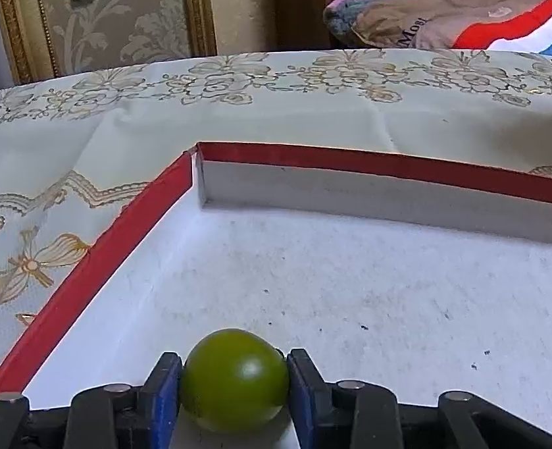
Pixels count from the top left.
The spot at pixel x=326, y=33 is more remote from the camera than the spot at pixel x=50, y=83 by 21.5 inches.
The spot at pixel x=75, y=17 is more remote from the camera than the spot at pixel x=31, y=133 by 13.9 inches.
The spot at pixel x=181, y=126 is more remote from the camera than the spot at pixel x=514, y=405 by 7.6 inches.
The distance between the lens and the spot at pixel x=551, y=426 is 5.7 inches.
